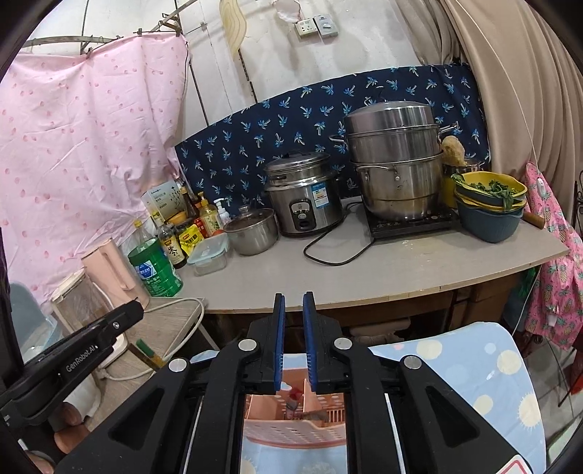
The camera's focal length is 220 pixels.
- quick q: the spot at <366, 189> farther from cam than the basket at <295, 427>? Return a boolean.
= True
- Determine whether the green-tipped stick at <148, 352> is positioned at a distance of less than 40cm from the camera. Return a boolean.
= True
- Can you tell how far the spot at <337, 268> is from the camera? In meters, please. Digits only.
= 0.564
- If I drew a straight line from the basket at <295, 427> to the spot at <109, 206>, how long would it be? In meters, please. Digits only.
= 0.885
